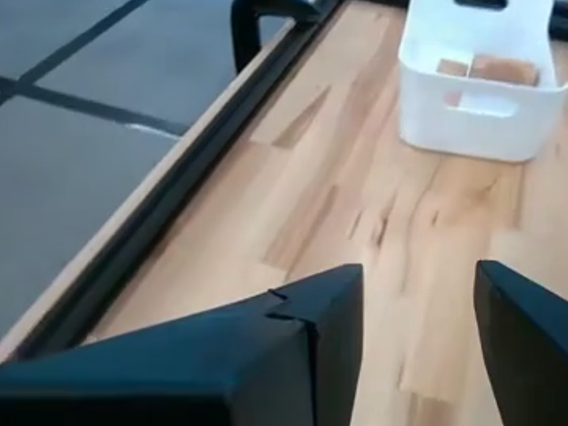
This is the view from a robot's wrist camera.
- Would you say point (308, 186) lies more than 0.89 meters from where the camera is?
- No
